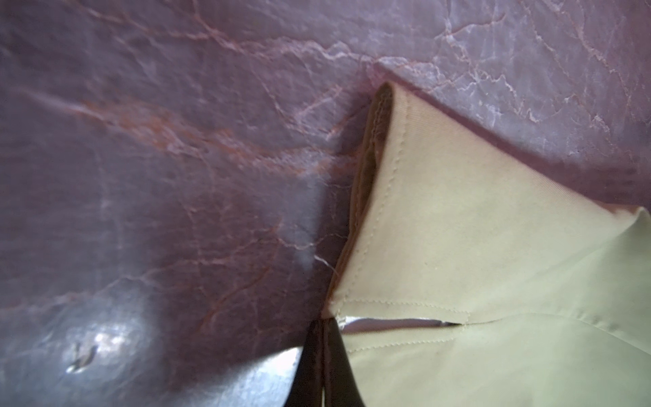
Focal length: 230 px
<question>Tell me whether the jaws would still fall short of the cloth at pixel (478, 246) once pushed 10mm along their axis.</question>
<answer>Yes</answer>
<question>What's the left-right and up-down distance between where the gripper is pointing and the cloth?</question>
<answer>Just 78mm right and 17mm up.</answer>
